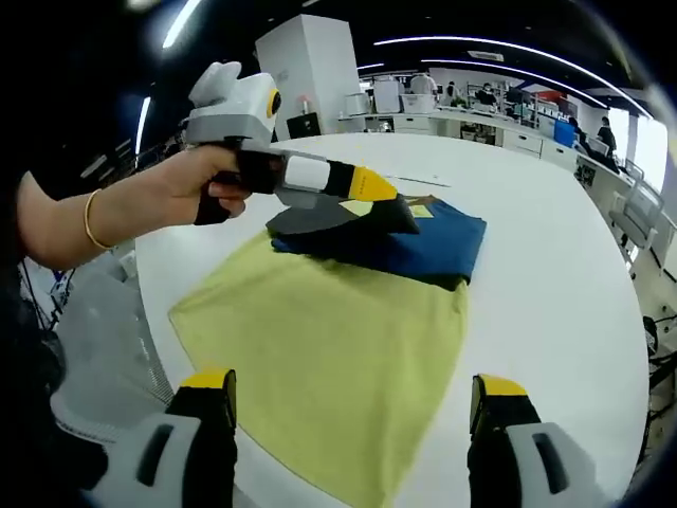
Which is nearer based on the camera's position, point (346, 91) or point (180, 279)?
point (180, 279)

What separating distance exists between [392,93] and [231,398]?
2617mm

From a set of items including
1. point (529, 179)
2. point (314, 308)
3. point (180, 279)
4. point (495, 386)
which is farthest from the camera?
point (529, 179)

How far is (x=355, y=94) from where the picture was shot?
1993 mm

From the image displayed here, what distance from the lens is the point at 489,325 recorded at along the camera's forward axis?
191 millimetres

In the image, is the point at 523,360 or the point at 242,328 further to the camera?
the point at 242,328

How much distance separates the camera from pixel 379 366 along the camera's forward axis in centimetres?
18.3

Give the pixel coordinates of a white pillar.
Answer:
(307, 69)

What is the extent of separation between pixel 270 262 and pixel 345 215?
15.0 centimetres

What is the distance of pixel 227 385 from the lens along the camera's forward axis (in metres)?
0.083

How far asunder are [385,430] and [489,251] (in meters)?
0.258

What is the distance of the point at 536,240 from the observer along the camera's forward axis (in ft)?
0.871

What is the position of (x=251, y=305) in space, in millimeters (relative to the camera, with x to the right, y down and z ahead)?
(-124, 42, 259)

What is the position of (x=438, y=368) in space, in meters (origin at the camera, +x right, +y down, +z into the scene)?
(0.077, 0.084, 0.171)

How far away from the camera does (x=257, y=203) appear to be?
20.02 inches

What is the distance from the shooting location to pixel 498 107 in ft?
10.981

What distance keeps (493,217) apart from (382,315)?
0.277 metres

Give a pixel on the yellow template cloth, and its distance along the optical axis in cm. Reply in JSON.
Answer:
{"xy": [328, 339], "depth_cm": 21.1}

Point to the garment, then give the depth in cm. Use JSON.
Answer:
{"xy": [423, 241], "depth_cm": 29.2}

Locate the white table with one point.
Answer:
(571, 275)

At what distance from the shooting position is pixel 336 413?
0.157m
